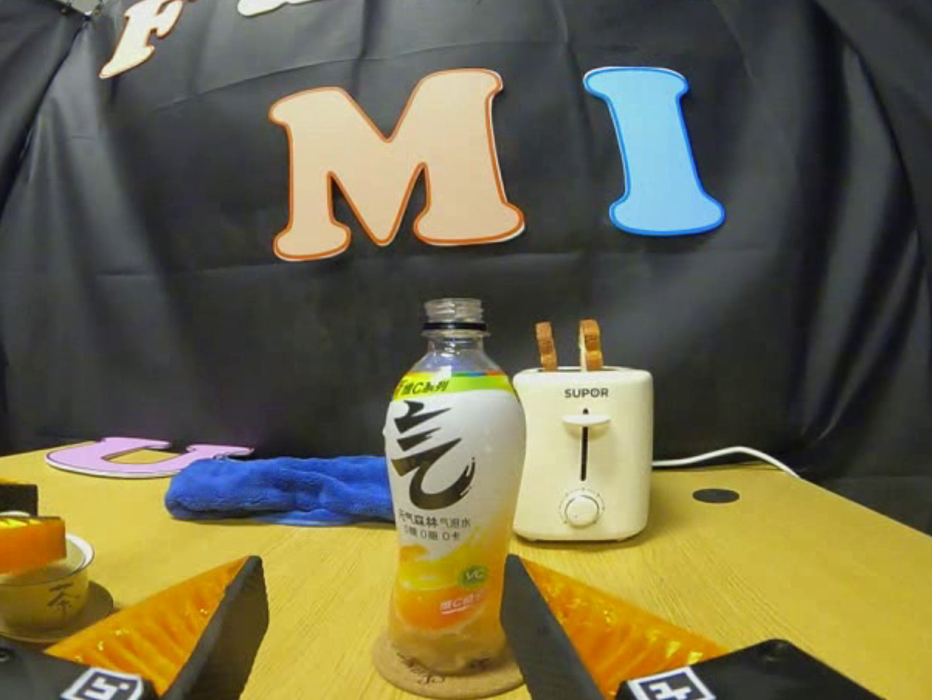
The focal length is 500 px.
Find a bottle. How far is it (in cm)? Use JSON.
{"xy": [452, 430], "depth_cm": 20.2}
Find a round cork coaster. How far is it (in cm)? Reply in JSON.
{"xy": [452, 686], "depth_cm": 20.8}
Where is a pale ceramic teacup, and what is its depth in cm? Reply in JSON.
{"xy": [25, 601], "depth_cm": 17.5}
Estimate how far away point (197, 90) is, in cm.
84.3
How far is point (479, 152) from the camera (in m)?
0.714
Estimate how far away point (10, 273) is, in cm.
88.0
